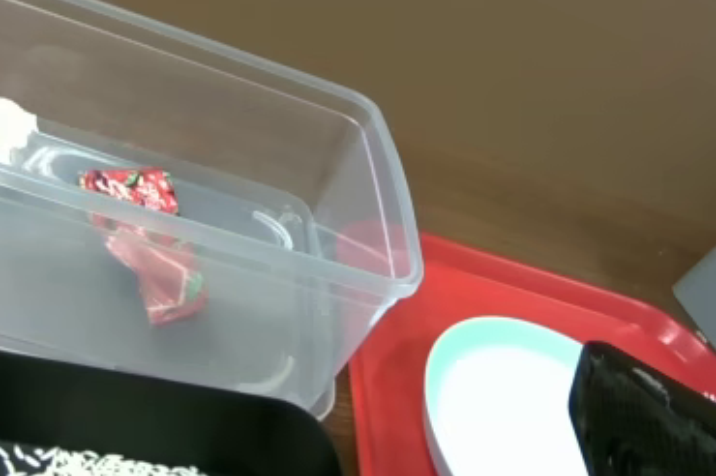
Prompt: Give the distance from the end effector fingertips to the red wrapper. Tell me briefly.
Response: 15.0 cm.

Prompt: Fingertips to the red tray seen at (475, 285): how far? Tell me briefly.
Response: 38.5 cm away.

